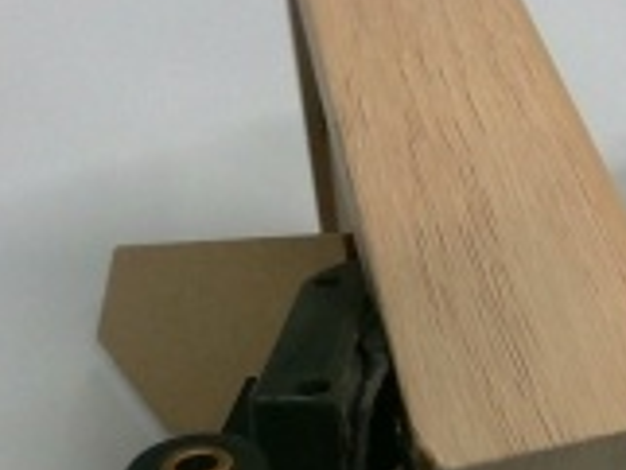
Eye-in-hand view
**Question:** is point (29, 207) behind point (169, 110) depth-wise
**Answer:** No.

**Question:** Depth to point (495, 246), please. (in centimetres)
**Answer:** 7.5 centimetres.

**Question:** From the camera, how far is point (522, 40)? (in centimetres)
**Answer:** 9.4 centimetres.

